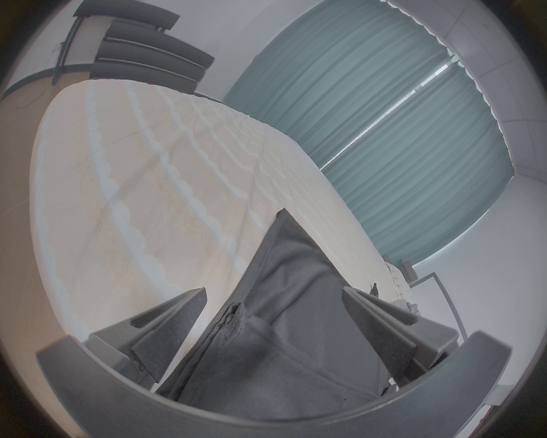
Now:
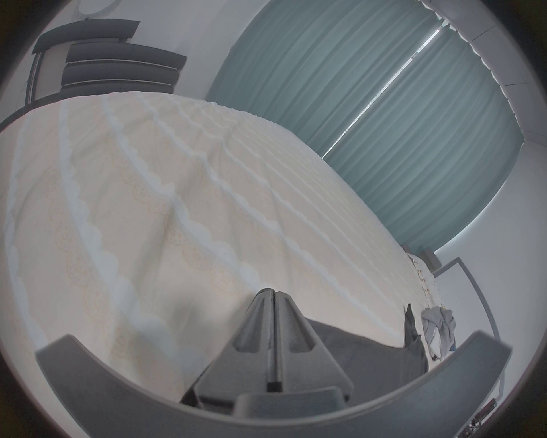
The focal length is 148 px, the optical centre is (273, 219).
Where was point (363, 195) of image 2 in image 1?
[352, 206]
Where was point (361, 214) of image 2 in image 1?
[345, 216]
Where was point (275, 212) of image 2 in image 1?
[290, 194]
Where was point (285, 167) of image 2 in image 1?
[294, 172]
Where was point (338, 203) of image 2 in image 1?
[327, 202]
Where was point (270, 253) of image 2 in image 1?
[289, 209]
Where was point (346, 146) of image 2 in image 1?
[343, 162]
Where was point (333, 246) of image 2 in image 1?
[320, 221]
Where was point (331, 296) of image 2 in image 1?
[317, 240]
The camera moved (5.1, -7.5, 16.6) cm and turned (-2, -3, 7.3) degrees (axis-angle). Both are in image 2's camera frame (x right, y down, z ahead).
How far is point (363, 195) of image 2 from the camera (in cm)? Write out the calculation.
Same point in image 1: (352, 206)
Lens distortion: too large to triangulate
Depth by eye ≈ 130.0 cm
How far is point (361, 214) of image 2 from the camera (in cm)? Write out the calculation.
Same point in image 1: (345, 216)
Lens distortion: too large to triangulate
Depth by eye ≈ 61.0 cm
